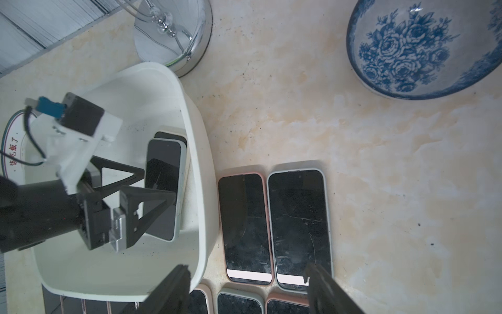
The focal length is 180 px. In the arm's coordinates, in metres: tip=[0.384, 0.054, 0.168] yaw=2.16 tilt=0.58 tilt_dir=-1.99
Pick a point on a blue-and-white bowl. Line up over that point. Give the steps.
Blue-and-white bowl: pixel (423, 49)
Going straight down, the gripper lands at: (285, 208)
Offset right in the picture ≈ 0.142 m
Offset up in the picture ≈ 0.165 m
Picture right, in the arm's axes = (cos(yaw), sin(yaw)) = (cos(2.16), sin(2.16)) = (-0.556, 0.831)
Picture up, in the arm's axes = (-sin(yaw), cos(yaw)) = (-0.831, -0.556)
Move = offset right × picture right + offset up × picture up = 0.142 × (-0.556, 0.831) + 0.165 × (-0.831, -0.556) = (-0.216, 0.026) m
New position = tip + move = (0.384, 0.054) + (-0.216, 0.026) = (0.168, 0.080) m
Length of the move = √((-0.216)² + 0.026²) = 0.218 m
Lined up already (within 0.02 m)? 0.218 ≥ 0.02, so no
